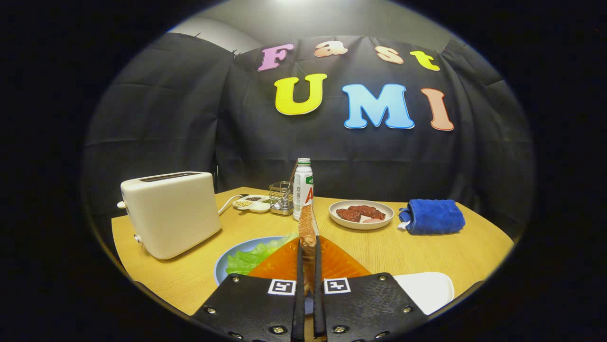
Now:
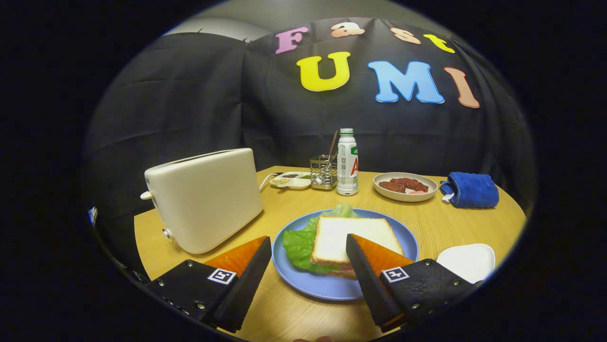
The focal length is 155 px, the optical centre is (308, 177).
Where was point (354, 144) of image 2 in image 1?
[309, 174]
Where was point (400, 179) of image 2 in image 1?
[358, 206]
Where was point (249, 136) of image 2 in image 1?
[220, 155]
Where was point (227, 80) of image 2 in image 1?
[209, 94]
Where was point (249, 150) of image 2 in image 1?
[210, 174]
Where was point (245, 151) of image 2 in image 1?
[206, 175]
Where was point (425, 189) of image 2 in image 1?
[381, 216]
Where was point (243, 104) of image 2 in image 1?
[219, 122]
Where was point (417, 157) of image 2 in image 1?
[381, 183]
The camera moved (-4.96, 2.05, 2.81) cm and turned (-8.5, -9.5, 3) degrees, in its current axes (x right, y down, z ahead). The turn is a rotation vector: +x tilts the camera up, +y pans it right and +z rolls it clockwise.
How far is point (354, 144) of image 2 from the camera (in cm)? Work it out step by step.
Match in image 1: (309, 174)
Lens distortion: too large to triangulate
Depth ~ 40.1 cm
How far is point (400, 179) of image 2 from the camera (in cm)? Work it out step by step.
Match in image 1: (358, 206)
Lens distortion: too large to triangulate
Depth ~ 47.8 cm
